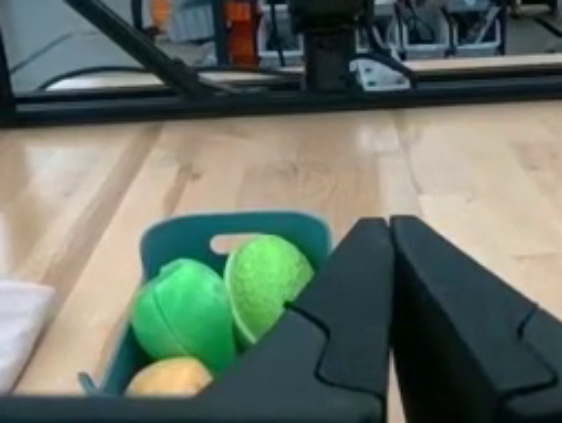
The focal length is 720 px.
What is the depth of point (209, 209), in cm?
53.9
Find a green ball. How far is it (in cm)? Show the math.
Position in the image: (182, 315)
Edges: (136, 301), (231, 322)
Size in the image = √((231 - 136)² + (322 - 301)²) = 97 px
Physical size ≈ 4.6 cm
Distance from the camera = focal length · physical size / size in the image = 720 · 4.6 / 97 = 34.1 cm
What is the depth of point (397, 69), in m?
0.76
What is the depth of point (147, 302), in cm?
33.3
